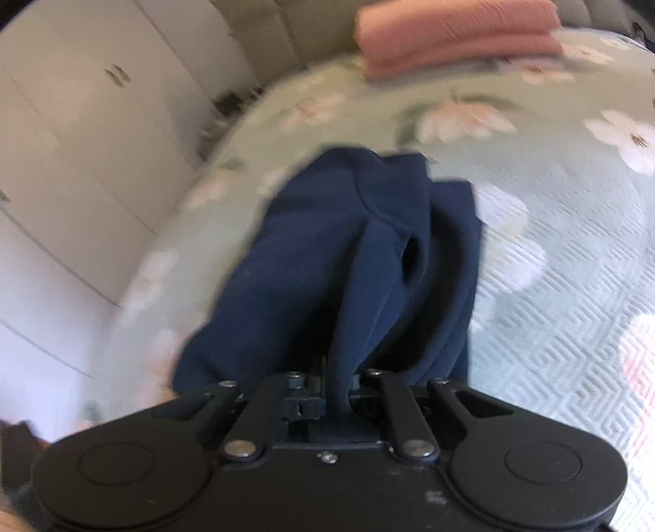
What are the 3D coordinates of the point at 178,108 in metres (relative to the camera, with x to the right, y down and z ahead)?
(-0.913, -1.061, 1.433)

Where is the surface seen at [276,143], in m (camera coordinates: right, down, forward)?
(-0.139, -0.367, 0.718)

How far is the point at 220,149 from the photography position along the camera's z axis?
3.011ft

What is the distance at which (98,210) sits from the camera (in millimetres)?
1093

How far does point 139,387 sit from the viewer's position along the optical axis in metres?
0.418

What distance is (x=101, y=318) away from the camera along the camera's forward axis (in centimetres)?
112.7

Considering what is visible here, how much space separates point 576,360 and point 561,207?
0.188m

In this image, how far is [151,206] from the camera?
137.2cm

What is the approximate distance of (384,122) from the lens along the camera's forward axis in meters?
0.553

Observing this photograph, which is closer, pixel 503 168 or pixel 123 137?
pixel 503 168

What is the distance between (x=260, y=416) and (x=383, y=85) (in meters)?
0.853

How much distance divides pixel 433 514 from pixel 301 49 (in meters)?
1.545

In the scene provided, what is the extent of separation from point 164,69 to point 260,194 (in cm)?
158.8

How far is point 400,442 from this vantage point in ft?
0.188

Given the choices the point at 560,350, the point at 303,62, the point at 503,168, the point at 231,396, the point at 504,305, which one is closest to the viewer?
the point at 231,396

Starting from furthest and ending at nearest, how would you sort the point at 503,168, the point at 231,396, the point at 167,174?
1. the point at 167,174
2. the point at 503,168
3. the point at 231,396

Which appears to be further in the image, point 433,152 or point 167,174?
point 167,174

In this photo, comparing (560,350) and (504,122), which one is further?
(504,122)

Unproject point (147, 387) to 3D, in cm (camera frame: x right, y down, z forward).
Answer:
(-29.3, 16.3, 40.6)

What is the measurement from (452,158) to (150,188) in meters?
1.520

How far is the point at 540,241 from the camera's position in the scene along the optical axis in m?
0.267

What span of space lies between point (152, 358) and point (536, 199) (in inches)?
23.96

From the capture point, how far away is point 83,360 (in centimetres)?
101.9
